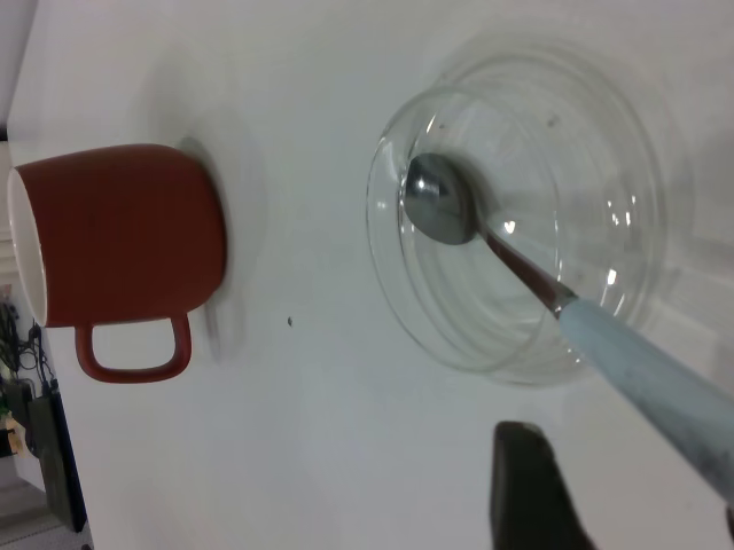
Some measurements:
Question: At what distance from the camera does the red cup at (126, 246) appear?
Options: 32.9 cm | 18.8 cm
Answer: 32.9 cm

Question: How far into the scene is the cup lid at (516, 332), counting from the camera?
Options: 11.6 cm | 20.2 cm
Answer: 20.2 cm

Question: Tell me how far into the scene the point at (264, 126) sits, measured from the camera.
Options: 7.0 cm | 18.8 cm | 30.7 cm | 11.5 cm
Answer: 30.7 cm

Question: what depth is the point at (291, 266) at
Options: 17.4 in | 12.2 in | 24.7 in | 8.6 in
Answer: 12.2 in

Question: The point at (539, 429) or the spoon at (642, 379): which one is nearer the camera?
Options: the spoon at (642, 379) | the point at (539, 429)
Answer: the spoon at (642, 379)

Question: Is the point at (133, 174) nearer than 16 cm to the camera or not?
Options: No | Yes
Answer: No

